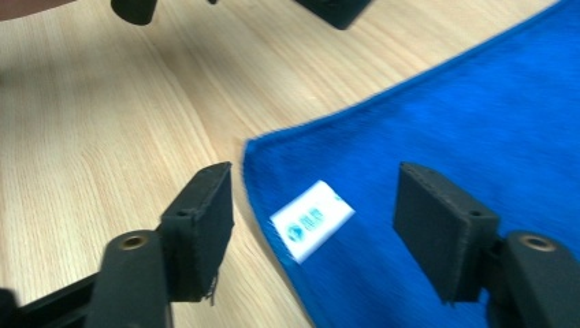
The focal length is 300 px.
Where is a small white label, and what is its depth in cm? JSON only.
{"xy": [312, 216], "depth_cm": 13.8}
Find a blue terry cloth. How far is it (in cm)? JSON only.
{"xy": [480, 119], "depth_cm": 16.2}
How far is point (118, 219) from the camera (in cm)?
14.5
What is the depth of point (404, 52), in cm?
19.9
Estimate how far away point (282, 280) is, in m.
0.13
